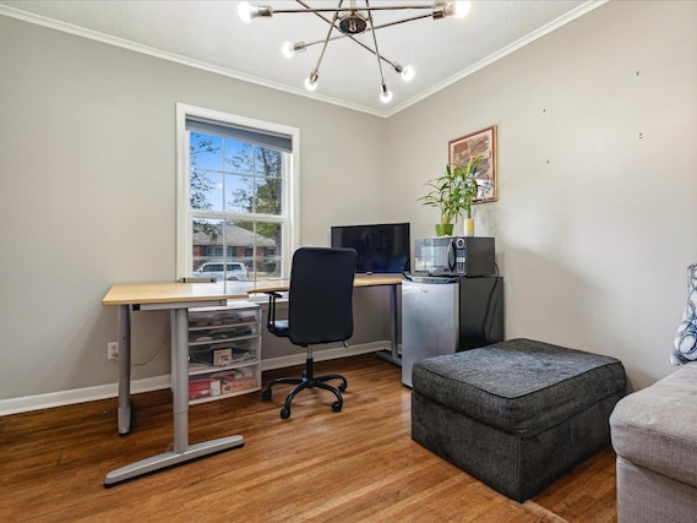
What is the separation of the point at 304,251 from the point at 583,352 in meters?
1.78

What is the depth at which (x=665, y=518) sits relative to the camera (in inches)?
43.3

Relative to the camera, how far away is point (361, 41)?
2.57m

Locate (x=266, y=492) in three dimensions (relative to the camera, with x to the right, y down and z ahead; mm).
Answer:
(-343, 970, 1500)

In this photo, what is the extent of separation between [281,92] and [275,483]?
10.1 feet

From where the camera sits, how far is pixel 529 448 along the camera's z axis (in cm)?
144

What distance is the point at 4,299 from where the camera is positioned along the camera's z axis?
7.49ft

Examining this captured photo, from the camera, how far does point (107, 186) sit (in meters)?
2.57

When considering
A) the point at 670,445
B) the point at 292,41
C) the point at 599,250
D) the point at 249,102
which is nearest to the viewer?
the point at 670,445

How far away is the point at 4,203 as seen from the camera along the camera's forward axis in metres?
2.28

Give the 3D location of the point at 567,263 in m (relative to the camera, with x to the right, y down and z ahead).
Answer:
(1.44, 0.02, 2.30)

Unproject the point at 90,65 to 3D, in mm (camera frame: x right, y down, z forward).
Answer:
(-1807, -1373, 2530)

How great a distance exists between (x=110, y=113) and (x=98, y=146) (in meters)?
0.26

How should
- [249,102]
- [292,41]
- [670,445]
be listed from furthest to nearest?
[249,102], [292,41], [670,445]

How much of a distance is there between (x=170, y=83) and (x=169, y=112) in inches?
8.8

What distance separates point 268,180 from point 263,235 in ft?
1.69

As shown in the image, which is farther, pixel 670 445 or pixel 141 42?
pixel 141 42

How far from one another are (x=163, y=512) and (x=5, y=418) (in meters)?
1.62

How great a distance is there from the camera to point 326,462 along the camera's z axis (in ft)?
5.65

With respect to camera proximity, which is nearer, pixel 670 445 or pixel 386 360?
pixel 670 445

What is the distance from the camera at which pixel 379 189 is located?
3.88 metres

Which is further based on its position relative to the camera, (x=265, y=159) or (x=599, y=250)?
(x=265, y=159)

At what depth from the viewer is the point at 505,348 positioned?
86.8 inches
